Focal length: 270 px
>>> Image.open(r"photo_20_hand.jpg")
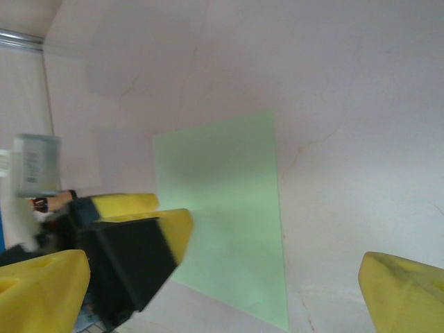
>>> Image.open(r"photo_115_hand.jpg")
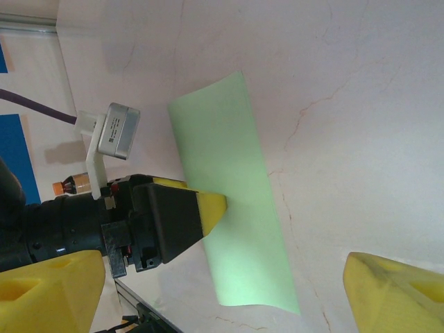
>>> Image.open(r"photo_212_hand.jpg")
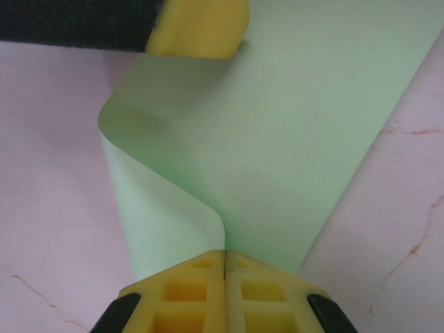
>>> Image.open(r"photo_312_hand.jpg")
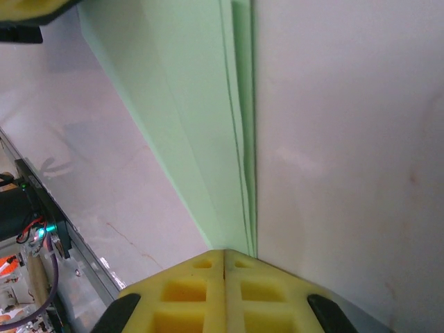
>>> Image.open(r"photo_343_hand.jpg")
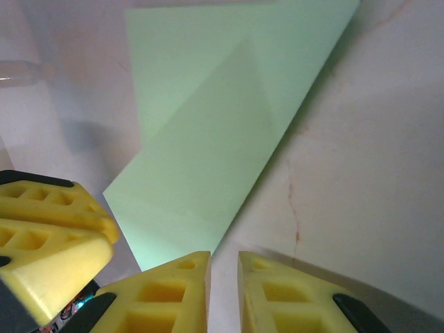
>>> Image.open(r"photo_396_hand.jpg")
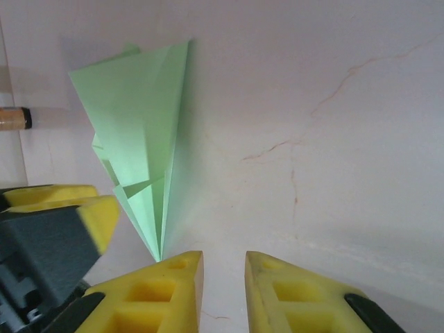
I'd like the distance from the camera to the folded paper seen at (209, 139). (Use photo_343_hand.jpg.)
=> Depth: 99 millimeters.
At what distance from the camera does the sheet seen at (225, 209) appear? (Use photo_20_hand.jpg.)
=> It's 284 millimeters away.
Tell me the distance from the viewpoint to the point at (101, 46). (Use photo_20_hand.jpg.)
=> Maybe 470 millimeters.
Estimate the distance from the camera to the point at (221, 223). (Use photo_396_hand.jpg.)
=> The camera is 208 millimeters from the point at (221, 223).
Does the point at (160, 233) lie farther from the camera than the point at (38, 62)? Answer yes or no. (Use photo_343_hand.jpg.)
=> no
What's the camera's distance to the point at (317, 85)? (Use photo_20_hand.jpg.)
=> The point at (317, 85) sits about 204 millimeters away.
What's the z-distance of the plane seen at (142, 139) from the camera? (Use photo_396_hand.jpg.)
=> 220 millimeters from the camera.
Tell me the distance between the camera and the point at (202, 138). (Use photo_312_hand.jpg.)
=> Depth: 84 millimeters.
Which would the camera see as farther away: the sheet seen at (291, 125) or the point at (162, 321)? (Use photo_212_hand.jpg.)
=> The sheet seen at (291, 125) is the more distant one.
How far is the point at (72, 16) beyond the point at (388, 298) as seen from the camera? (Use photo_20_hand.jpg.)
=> I'd say 476 millimeters.
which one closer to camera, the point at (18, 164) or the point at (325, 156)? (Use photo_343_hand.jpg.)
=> The point at (325, 156) is nearer the lens.
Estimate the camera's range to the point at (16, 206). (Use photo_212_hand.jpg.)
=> About 158 millimeters from the camera.
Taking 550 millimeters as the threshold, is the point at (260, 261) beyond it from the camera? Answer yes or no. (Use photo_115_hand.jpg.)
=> no
